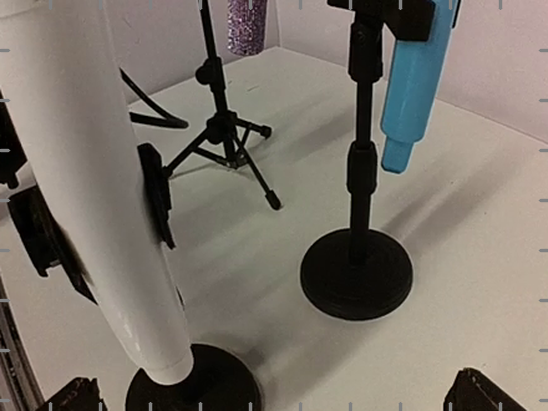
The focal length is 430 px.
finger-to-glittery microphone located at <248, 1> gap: 36.4 centimetres
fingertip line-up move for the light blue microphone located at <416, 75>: Right by 8.8 centimetres, up by 4.0 centimetres
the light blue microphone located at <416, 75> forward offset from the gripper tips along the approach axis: 19.0 centimetres
